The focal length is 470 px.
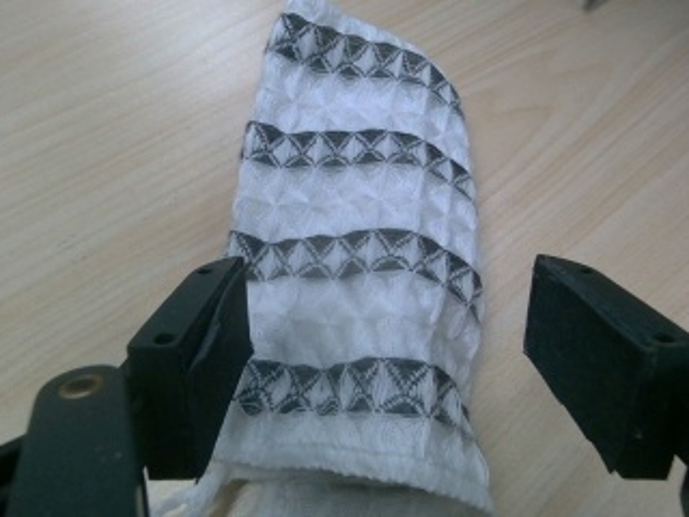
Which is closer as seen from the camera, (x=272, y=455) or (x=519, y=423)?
(x=272, y=455)

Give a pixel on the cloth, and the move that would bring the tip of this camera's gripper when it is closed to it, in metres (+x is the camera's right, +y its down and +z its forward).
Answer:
(360, 246), offset (-0.005, -0.011, 0.011)

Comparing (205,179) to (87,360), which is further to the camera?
(205,179)

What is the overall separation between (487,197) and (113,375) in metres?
0.139

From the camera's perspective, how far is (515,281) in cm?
15.3

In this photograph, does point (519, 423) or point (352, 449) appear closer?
point (352, 449)

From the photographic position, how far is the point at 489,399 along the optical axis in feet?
0.441

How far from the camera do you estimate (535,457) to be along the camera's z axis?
0.415 feet

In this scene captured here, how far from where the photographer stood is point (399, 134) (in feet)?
0.466

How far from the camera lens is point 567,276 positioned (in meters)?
0.083

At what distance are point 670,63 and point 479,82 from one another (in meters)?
0.085

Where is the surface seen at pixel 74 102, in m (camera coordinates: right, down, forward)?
(-0.115, -0.067, 0.197)

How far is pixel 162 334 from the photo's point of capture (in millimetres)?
68

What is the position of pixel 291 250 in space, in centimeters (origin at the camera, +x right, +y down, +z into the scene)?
(-1.5, -0.2, 13.1)

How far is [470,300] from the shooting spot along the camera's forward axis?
13.0 centimetres

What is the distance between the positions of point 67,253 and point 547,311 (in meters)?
0.153

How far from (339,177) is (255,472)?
0.084 m

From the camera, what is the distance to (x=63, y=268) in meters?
0.158
